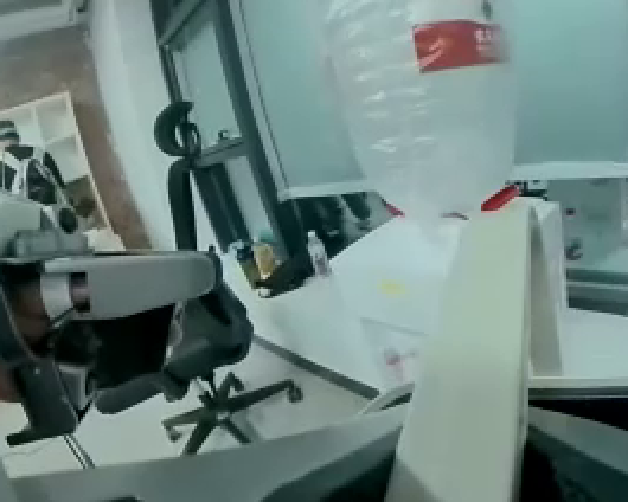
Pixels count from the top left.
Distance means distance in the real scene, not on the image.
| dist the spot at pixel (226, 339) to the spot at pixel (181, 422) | 0.62 metres |
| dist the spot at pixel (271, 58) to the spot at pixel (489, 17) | 1.40 metres |
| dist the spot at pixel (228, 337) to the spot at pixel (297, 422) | 0.49 metres |
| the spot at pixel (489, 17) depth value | 0.35 metres |
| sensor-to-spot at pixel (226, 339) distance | 1.28 metres |
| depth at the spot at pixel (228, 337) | 1.29 metres |
